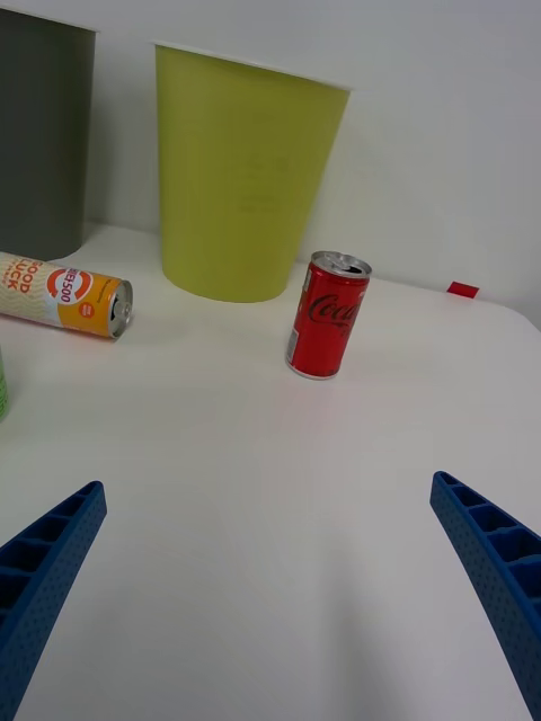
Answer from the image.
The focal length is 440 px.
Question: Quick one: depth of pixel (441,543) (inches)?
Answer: roughly 10.9 inches

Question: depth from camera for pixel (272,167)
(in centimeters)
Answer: roughly 41.4 centimeters

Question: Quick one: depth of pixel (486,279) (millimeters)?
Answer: roughly 658 millimeters

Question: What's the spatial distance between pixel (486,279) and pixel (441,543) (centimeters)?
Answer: roughly 49.8 centimeters

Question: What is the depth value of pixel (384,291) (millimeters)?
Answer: roughly 617 millimeters

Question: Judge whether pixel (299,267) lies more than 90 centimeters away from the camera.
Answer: no

